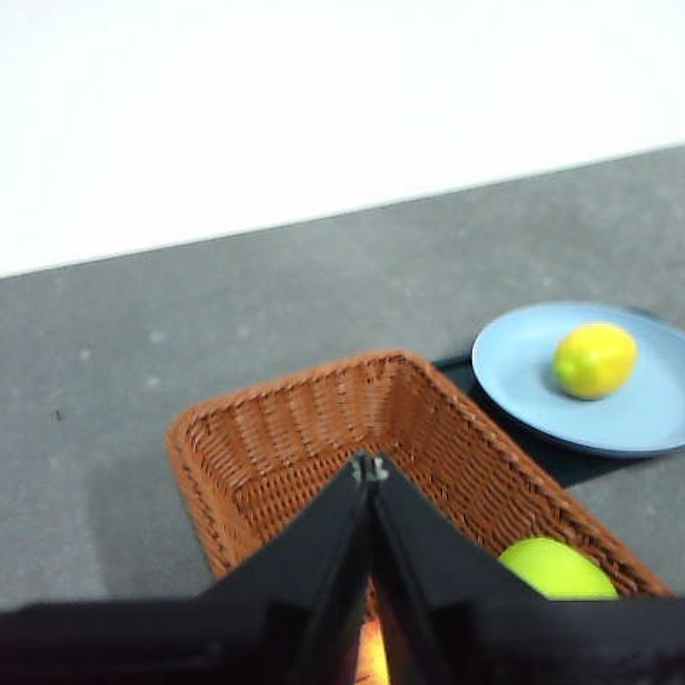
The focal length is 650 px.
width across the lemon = 2.5 in
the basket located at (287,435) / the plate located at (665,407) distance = 11.9 in
